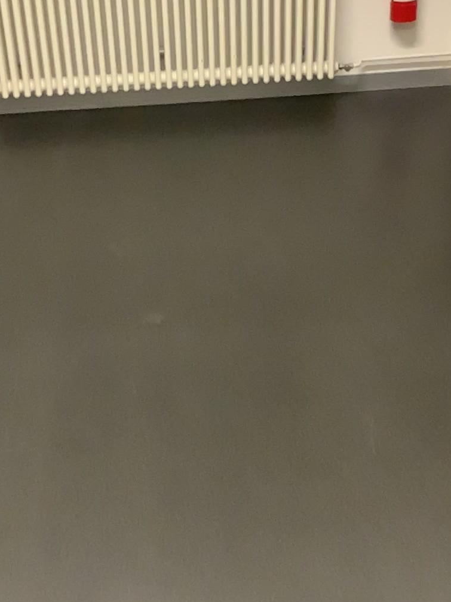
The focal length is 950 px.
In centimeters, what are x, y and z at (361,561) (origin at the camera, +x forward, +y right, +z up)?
(187, 26, -50)

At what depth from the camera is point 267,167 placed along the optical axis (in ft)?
11.5

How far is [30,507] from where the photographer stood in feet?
6.58

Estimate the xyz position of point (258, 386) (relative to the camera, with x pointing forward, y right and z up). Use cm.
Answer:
(235, 8, -21)

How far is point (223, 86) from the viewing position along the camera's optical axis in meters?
4.12

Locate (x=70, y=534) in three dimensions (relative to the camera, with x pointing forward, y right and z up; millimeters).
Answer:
(1937, -312, -469)

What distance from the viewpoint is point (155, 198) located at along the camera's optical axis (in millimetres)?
3305

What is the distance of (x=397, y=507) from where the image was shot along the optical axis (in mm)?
1986

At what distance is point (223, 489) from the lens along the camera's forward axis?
204 cm

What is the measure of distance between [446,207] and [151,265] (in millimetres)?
1031

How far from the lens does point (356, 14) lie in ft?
13.4

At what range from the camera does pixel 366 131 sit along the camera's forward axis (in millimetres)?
3802

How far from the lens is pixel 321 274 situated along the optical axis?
2816 millimetres
